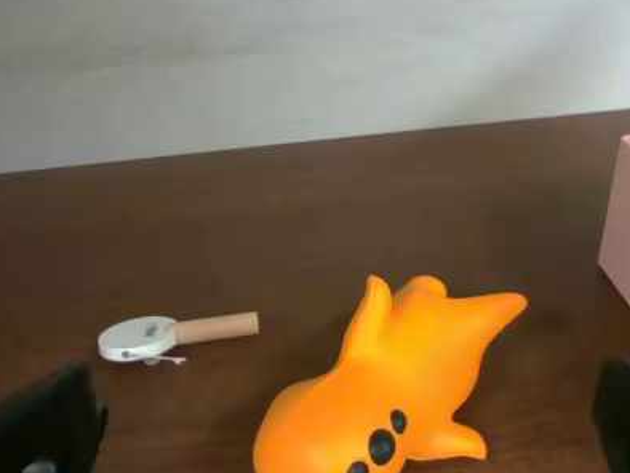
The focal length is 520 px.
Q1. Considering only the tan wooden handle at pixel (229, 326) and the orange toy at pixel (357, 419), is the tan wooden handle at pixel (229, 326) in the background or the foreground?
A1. The background.

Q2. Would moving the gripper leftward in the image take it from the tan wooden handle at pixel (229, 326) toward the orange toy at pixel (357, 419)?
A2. No.

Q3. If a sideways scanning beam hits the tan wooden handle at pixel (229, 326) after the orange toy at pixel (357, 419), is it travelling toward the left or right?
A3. Left.

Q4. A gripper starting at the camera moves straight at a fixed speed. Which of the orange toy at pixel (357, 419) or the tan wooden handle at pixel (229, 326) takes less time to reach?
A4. The orange toy.

